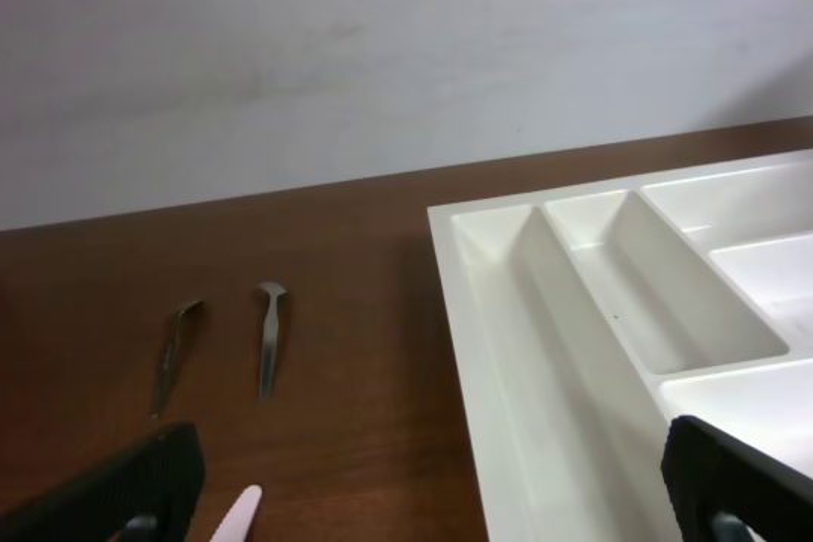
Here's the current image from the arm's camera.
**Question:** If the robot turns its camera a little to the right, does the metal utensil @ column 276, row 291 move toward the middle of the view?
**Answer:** no

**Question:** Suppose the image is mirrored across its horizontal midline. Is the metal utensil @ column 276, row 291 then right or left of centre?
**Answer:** left

